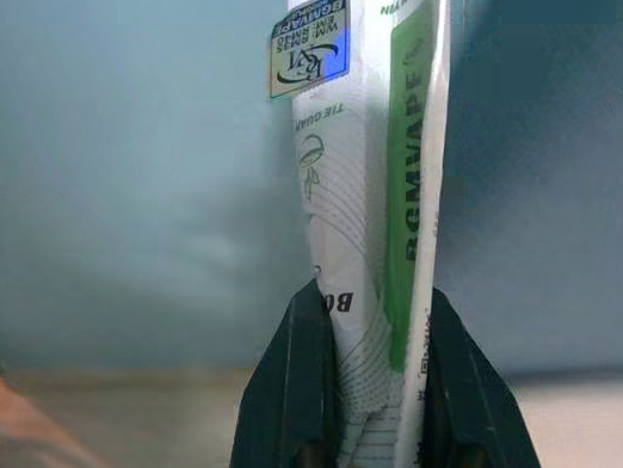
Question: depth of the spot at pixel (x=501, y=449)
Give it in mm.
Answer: 65

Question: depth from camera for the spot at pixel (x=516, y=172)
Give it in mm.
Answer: 256

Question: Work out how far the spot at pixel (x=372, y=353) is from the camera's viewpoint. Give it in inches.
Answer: 3.1

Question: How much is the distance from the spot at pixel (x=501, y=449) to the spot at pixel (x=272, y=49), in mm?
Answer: 87

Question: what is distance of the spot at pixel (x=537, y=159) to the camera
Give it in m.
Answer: 0.246

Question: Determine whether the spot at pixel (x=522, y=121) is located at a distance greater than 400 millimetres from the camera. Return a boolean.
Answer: False

